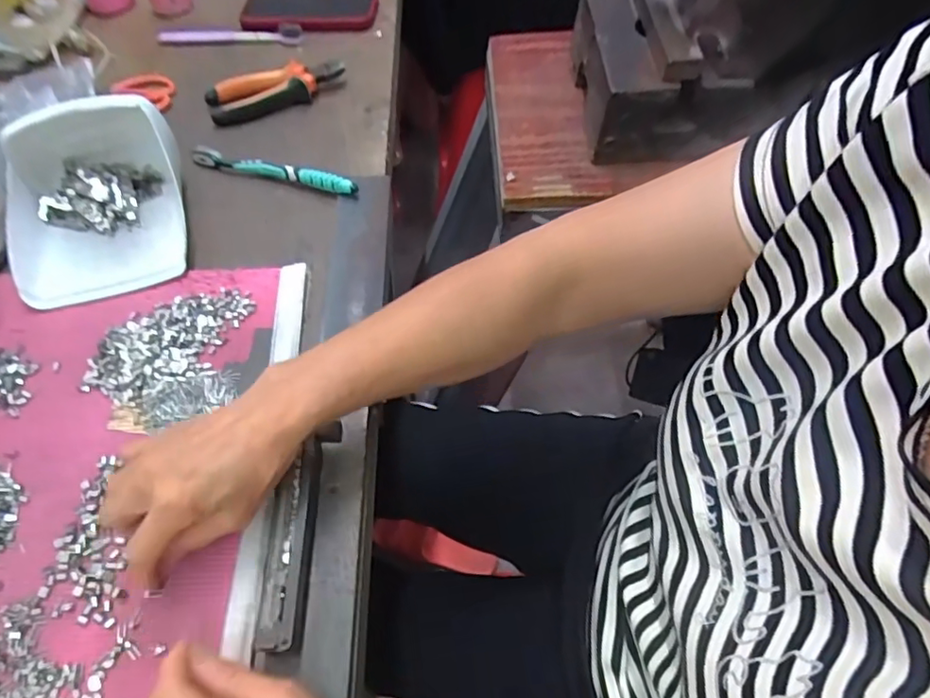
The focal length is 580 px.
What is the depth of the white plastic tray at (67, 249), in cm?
51.3
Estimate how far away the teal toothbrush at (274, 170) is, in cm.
56.8
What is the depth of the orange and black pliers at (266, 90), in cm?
62.7
